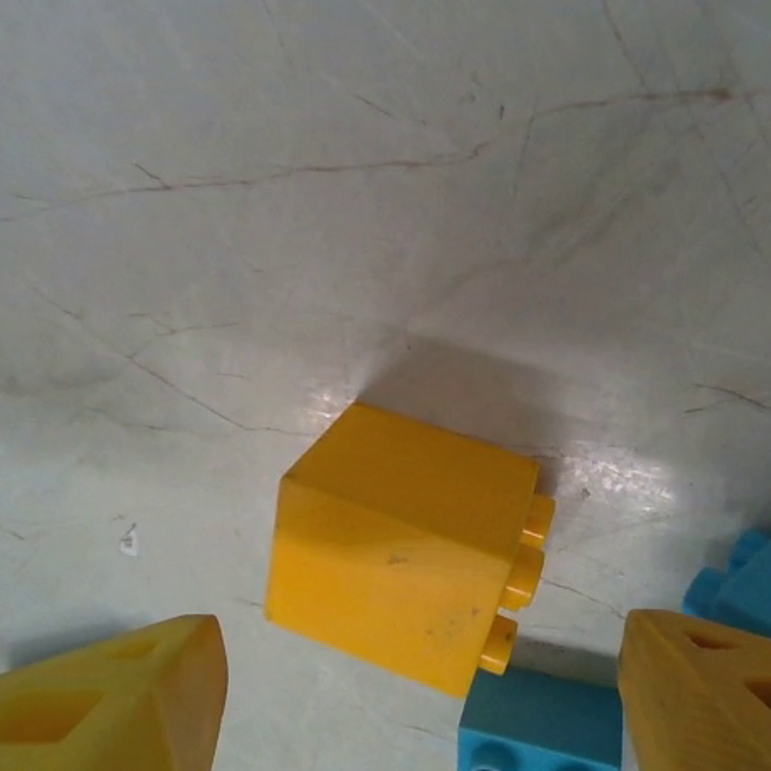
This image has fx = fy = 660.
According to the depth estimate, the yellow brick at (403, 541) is 4.0 inches from the camera.
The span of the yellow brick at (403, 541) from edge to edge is 1.7 inches.
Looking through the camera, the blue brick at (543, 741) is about 5.0 inches away.
